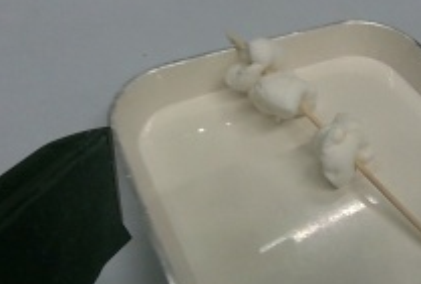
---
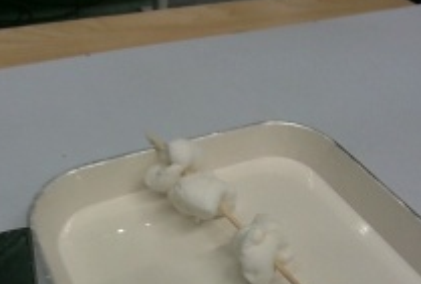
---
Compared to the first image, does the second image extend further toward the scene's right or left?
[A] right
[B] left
A
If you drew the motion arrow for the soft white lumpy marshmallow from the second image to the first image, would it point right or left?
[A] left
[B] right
B
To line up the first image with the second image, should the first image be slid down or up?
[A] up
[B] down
B
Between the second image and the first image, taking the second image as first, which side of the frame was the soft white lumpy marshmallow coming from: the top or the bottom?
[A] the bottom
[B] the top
A
